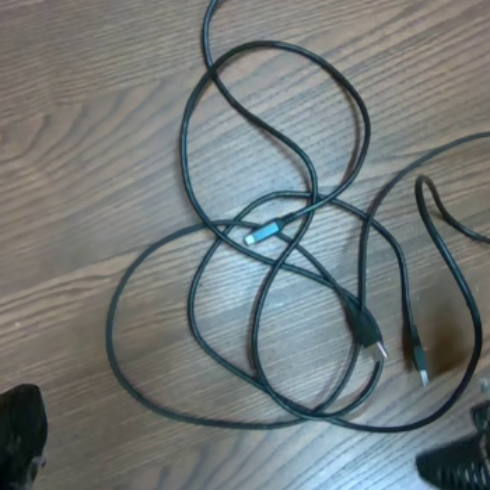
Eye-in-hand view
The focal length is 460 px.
Advance the TCP 20 cm along its approach direction: would it remain short of the blue-tipped connector at (x=265, y=230)?
A) No B) Yes
B)
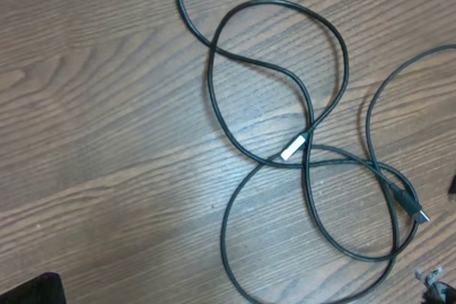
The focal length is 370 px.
Advance the TCP 66 cm along its approach direction: would it remain short of the pale connector at (x=292, y=147)?
A) No B) Yes
A)
